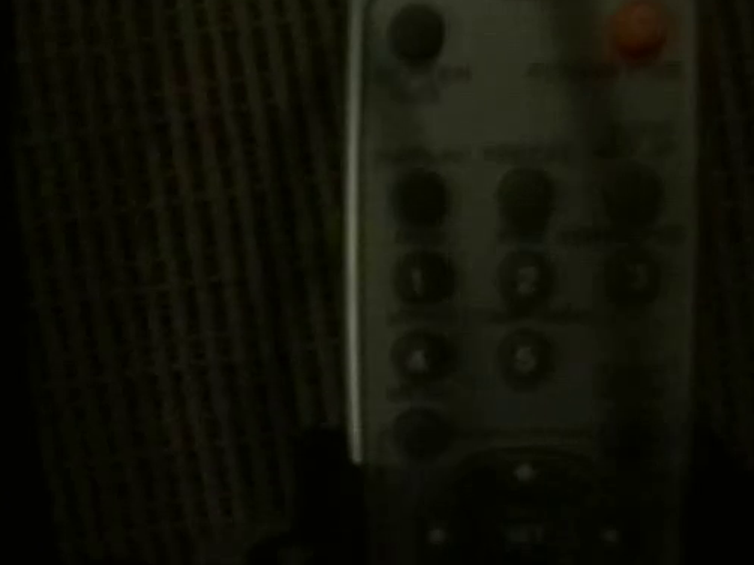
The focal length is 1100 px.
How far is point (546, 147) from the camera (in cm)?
15.1
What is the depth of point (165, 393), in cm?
20.2
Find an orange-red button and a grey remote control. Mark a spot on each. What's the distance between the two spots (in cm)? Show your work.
Orange-red button: at (640, 23), depth ≈ 14.8 cm
Grey remote control: at (520, 132), depth ≈ 15.1 cm
Difference in the image plane ≈ 2.1 cm
Depth difference = 15.1 - 14.8 = 0.3 cm
Straight-line distance = √(difference in the image plane² + depth difference²) = √(2.1² + 0.3²) = 2.1 cm
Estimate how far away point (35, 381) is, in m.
0.201
